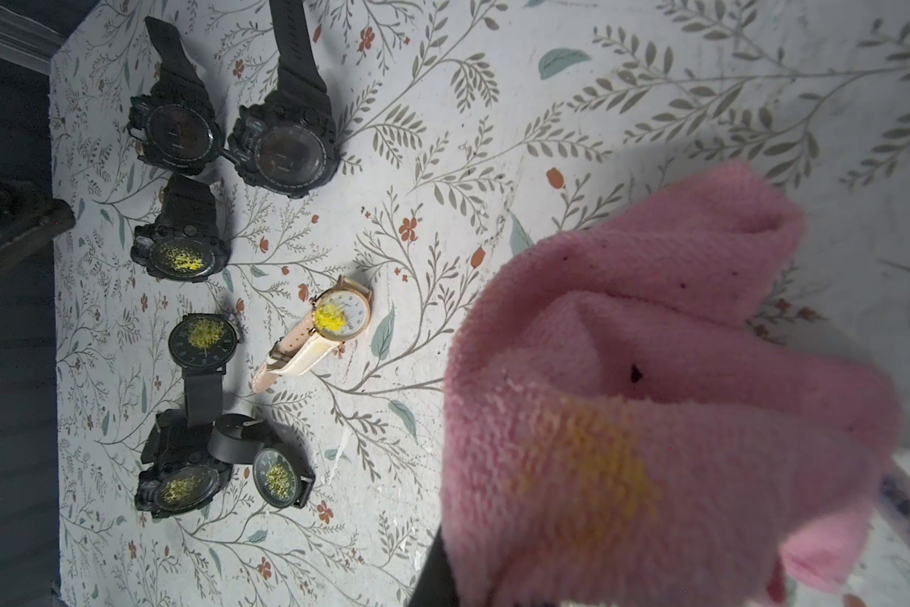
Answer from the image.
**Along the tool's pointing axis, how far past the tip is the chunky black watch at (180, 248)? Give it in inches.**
7.5 inches

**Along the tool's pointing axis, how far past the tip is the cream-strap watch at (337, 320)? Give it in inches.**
4.5 inches

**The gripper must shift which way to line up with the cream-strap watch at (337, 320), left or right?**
left

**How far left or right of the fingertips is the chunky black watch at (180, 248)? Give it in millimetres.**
229 millimetres to the left

